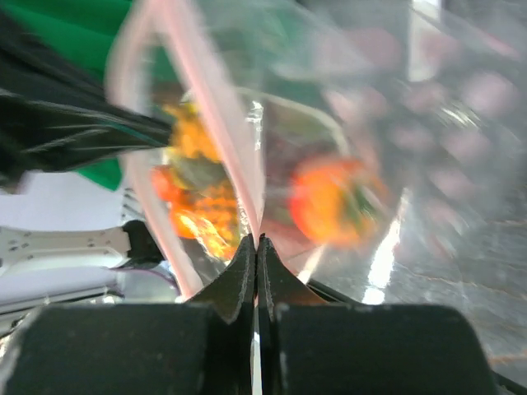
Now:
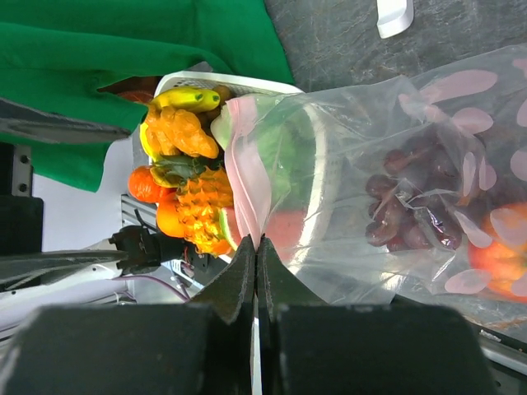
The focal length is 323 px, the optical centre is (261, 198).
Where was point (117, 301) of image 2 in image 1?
[104, 294]
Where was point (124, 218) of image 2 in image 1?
[126, 212]
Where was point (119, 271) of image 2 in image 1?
[121, 263]
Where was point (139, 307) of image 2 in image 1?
on the gripper
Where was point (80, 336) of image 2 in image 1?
on the gripper
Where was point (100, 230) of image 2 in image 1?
[99, 221]
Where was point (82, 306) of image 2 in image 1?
on the gripper
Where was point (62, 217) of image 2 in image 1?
[65, 202]
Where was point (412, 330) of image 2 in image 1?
on the gripper
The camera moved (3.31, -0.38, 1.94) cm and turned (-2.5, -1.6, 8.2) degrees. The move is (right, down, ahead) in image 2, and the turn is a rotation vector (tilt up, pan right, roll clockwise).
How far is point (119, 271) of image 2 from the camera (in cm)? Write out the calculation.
Match in image 1: (121, 263)
Lens distortion: small
With the camera's turn undone = (121, 263) rotated by (2.5, 1.6, -8.2) degrees = (142, 266)
Parallax in x = 142 - 119 = 23 px
Pixels from centre = 142 - 261 = -119 px
Depth = (focal length · move right - pixels from centre · move ahead) / parallax = (323 · 3.31 - (-119) · 1.94) / 23 = (1069.13 - (-230.86)) / 23 = 1299.99 / 23 = 56.5 cm
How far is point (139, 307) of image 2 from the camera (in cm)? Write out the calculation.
Match in image 1: it moves with the camera, so can't triangulate
Depth by eye ≈ 3.4 cm
